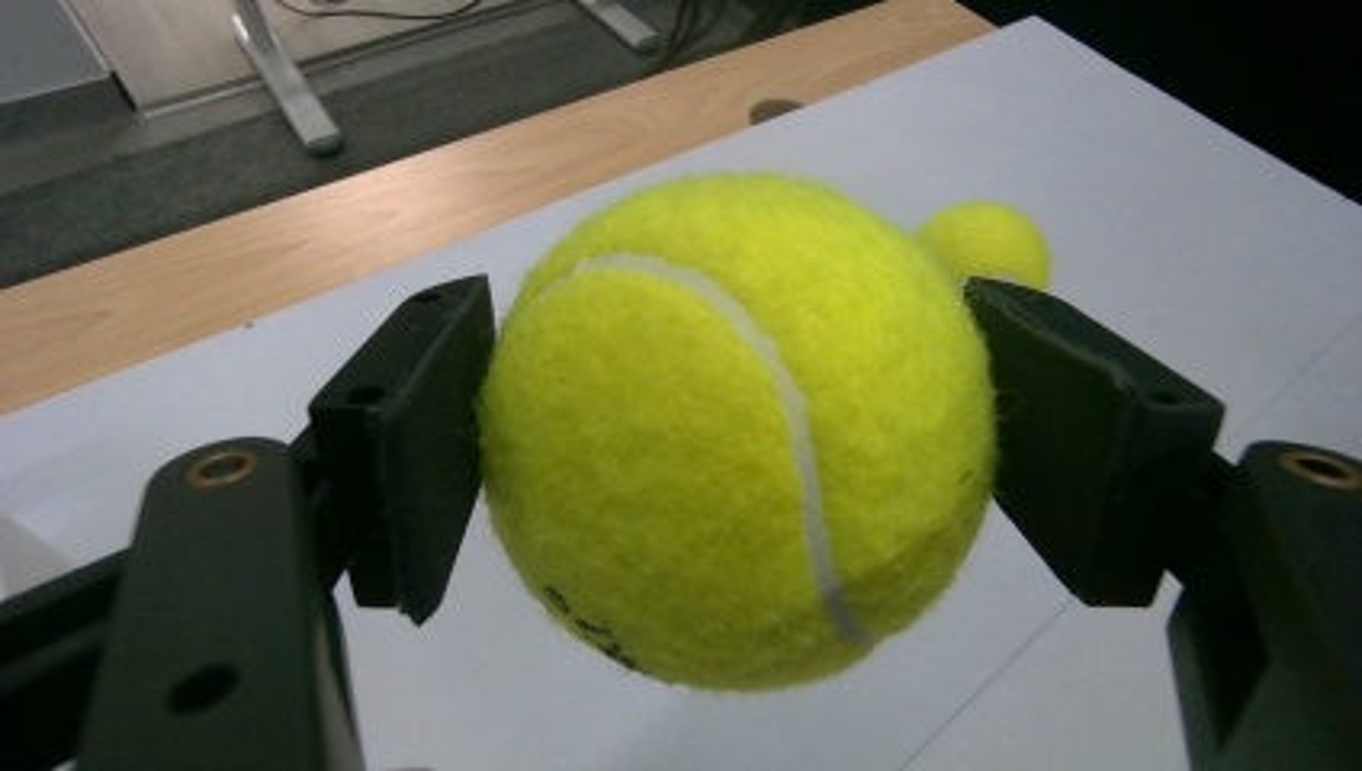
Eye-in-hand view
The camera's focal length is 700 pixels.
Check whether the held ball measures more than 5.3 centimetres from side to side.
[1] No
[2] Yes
[2]
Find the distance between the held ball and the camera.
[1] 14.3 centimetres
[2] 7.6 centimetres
[2]
